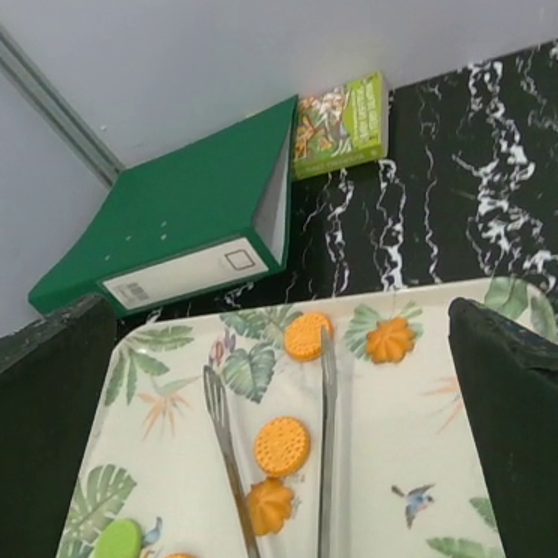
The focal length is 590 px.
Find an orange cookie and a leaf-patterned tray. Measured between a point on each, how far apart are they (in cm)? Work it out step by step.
Orange cookie: at (281, 447), depth ≈ 46.6 cm
Leaf-patterned tray: at (411, 507), depth ≈ 40.5 cm
Gap in the image plane ≈ 9.4 cm
Depth gap = 46.6 - 40.5 = 6.1 cm
Total distance = sqrt(gap in the image plane^2 + depth gap^2) = sqrt(9.4^2 + 6.1^2) = 11.2 cm
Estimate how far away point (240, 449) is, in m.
0.49
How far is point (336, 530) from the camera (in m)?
0.42
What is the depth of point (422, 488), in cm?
41.1
